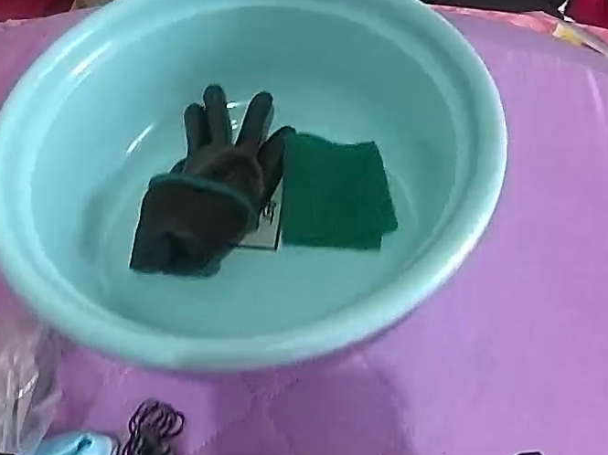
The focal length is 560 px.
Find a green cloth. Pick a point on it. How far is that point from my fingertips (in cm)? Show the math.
Where the fingertips would meet: pixel (275, 450), depth ~ 12.9 cm
Green cloth: pixel (335, 192), depth ~ 33.5 cm
Ahead = object depth - fingertip depth = 33.5 - 12.9 = 20.6 cm
Right of the fingertips ~ 3.8 cm
Down from the fingertips ~ -9.9 cm
Distance = sqrt(ahead**2 + right**2 + down**2) = sqrt(20.6**2 + 3.8**2 + (-9.9)**2) = 23.2 cm
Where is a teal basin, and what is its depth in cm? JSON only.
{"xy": [26, 291], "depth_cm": 22.9}
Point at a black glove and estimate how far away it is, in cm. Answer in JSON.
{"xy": [208, 202], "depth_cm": 30.6}
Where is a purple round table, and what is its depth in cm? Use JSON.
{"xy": [600, 321], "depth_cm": 28.7}
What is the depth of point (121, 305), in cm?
31.6
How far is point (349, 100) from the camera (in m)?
0.355
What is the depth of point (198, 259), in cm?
30.1
